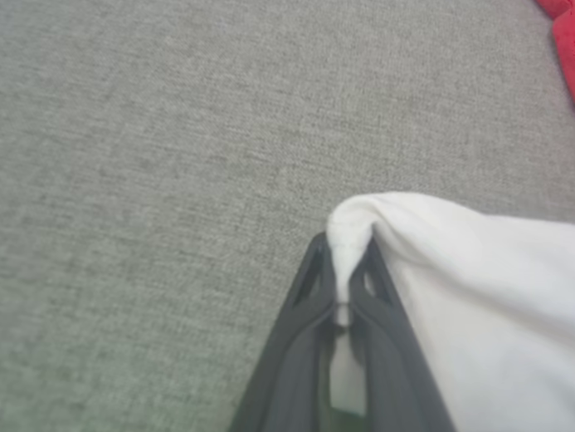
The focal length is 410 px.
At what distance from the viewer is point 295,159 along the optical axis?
12.0 centimetres

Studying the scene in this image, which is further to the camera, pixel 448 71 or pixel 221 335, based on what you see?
pixel 448 71

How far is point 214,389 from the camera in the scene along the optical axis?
89 millimetres

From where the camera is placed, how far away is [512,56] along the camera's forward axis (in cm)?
15.8

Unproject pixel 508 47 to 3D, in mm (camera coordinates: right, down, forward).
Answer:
(95, -74, 162)

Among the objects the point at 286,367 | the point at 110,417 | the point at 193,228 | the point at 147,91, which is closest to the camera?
the point at 286,367

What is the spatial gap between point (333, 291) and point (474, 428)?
0.04 metres

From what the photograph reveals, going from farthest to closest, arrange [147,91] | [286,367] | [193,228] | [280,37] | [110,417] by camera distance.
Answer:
[280,37] > [147,91] > [193,228] > [110,417] > [286,367]

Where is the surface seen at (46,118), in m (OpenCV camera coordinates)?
(-0.067, -0.027, 0.124)

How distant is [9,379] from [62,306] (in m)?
0.02

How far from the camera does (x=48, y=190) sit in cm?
11.1

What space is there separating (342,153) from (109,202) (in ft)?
0.21

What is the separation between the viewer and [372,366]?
0.221ft

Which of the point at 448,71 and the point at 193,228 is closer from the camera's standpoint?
the point at 193,228

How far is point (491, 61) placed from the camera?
15.4cm

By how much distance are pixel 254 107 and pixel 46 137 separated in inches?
2.24

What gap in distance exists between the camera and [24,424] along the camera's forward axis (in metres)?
0.09

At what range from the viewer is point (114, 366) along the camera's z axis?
0.09 m

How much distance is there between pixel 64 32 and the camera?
0.15 m

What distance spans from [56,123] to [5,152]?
0.58 inches

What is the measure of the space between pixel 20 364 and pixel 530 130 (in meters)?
0.16

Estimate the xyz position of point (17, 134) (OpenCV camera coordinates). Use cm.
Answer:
(-7.3, -2.2, 12.1)

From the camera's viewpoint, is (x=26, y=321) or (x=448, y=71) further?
(x=448, y=71)
